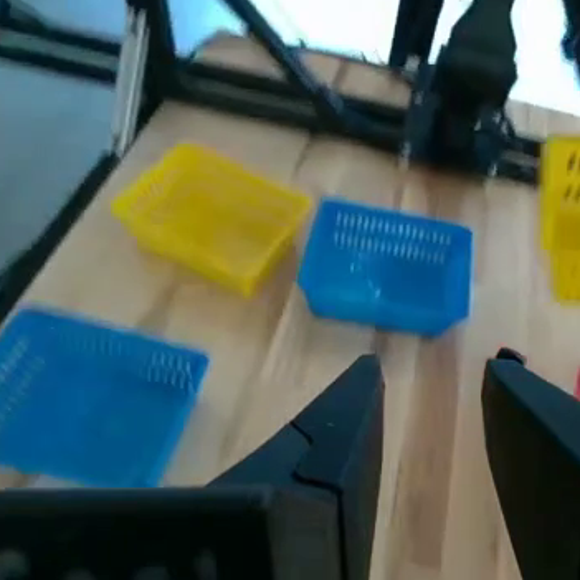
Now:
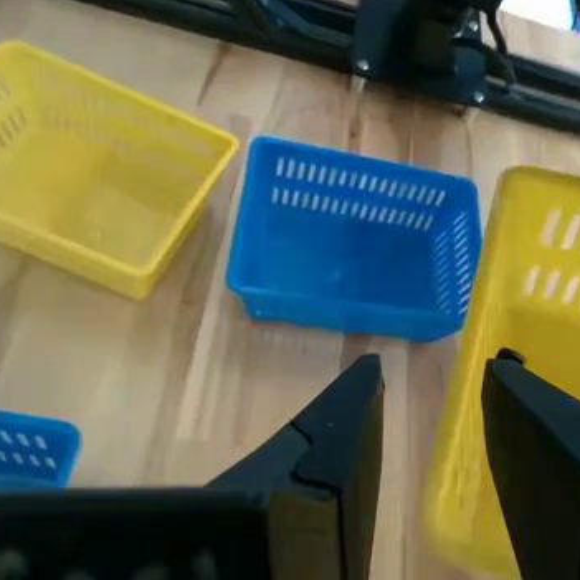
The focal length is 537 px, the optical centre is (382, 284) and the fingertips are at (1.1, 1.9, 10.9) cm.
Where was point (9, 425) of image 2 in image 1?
[169, 351]
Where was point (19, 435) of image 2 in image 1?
[175, 360]
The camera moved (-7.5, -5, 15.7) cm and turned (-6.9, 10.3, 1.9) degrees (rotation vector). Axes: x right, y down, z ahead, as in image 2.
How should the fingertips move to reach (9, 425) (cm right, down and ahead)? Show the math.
Same point in image 1: (169, 351)
Lens distortion: small
With the camera's turn undone = (169, 351) rotated by (6.9, -10.3, -1.9) degrees = (51, 298)
Parallax in y = 298 − 425 = -127 px
Pixels from centre = 298 − 284 = 14 px
Depth = (focal length × move down − pixels from centre × move ahead) ÷ parallax = (537 × (-5) − 14 × 15.7) ÷ (-127) = (-2685 − 219.8) ÷ (-127) = -2904.8 ÷ (-127) = 22.9 cm
Right of the camera ≈ -16.2 cm
Down from the camera ≈ 6.1 cm
Offset = (right, down, depth) − fingertips = (-16.2, 6.1, 22.9) − (1.1, 1.9, 10.9) = (-17.3, 4.2, 12.0) cm
Between the fingers? no
